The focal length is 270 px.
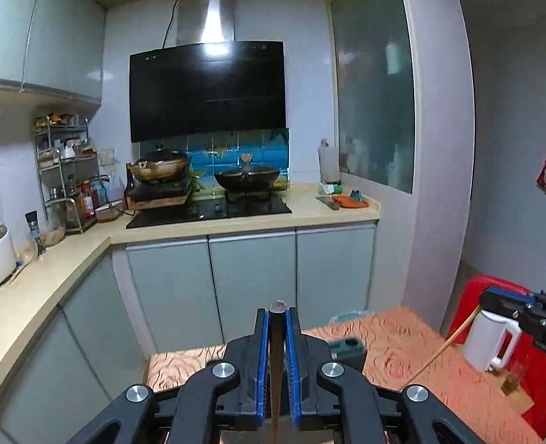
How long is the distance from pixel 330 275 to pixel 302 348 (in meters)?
1.20

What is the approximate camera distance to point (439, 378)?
0.41m

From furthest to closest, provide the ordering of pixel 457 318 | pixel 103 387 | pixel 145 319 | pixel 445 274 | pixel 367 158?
pixel 367 158 → pixel 145 319 → pixel 445 274 → pixel 457 318 → pixel 103 387

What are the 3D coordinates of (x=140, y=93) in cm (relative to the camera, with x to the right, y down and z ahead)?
(-70.9, -71.3, 124.5)

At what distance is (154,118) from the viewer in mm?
1306

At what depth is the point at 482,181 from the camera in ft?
5.91

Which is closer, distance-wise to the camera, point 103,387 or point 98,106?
point 103,387

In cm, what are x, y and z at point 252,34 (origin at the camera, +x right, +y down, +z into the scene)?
(-12.1, -112.9, 136.0)

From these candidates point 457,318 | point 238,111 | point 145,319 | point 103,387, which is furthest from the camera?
point 238,111

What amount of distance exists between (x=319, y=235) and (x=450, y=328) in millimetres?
703

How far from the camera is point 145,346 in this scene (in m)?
1.20

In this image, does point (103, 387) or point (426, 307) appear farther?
point (426, 307)

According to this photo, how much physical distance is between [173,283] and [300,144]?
1063 mm

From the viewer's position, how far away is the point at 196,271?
112.6 centimetres

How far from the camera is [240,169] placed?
1232 mm

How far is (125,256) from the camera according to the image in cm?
105.1

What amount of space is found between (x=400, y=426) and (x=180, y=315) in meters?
1.27

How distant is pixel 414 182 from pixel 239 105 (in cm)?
96.1

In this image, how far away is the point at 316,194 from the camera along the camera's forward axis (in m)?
1.55

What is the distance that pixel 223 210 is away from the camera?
124.6 cm

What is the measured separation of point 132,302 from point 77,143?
89.2 centimetres

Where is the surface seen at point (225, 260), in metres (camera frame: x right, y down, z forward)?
(-0.201, 0.162, 1.133)
